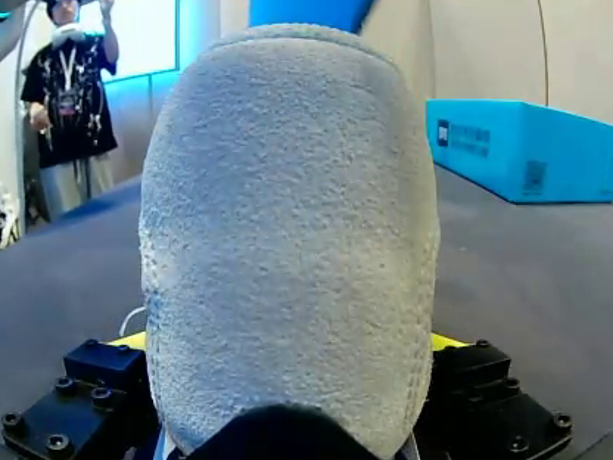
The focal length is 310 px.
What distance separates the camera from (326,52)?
2.53 inches

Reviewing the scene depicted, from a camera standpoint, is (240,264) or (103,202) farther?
(103,202)

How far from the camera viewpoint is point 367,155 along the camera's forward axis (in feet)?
0.211

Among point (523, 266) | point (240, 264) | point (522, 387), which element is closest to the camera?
point (240, 264)

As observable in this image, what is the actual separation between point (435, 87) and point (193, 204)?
6.719 feet

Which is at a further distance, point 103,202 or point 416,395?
point 103,202

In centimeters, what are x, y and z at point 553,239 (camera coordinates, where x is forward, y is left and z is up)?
(25.4, -26.4, -1.4)

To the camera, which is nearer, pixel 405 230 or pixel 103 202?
pixel 405 230

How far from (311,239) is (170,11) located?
2.134m

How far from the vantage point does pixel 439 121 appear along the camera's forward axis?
0.583 meters

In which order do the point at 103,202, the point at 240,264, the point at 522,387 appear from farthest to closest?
the point at 103,202 → the point at 522,387 → the point at 240,264

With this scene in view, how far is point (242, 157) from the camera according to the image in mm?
62

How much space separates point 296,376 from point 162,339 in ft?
0.104

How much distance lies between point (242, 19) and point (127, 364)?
2.026m

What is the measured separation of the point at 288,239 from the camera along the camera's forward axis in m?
0.060

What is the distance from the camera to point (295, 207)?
0.200 ft

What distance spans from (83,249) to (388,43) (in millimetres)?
1793

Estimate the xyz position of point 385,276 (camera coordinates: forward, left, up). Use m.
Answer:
(0.064, -0.017, -0.010)

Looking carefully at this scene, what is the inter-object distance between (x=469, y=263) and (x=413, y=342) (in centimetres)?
19.4

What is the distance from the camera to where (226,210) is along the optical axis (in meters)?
0.061

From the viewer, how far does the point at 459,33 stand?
1486 mm

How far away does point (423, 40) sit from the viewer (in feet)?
5.135

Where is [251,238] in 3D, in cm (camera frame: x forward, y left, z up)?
(6.0, 1.1, -0.2)
